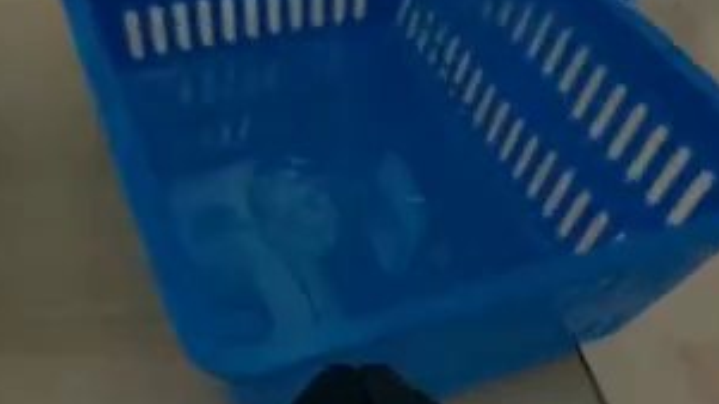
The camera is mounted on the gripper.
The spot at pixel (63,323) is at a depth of 178mm.
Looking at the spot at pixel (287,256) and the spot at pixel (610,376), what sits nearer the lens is the spot at pixel (287,256).
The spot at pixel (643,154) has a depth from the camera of 177mm.
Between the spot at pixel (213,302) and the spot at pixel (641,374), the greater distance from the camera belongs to the spot at pixel (641,374).
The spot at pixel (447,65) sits 245mm from the camera.
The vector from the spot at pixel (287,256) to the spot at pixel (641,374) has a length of 129mm.
